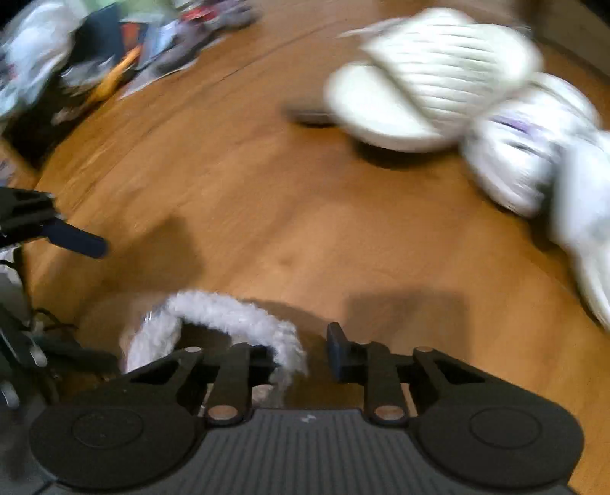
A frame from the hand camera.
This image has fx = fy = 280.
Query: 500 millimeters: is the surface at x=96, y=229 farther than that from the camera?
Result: Nope.
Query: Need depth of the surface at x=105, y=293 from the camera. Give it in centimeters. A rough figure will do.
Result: Approximately 27 centimeters.
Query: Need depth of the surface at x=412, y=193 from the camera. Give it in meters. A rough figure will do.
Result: That's 0.26 meters.
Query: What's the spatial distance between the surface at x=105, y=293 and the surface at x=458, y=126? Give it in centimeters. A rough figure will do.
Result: roughly 41 centimeters
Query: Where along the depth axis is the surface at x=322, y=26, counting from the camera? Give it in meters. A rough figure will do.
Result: Roughly 0.56 meters from the viewpoint.
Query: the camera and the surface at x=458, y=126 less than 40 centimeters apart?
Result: Yep.
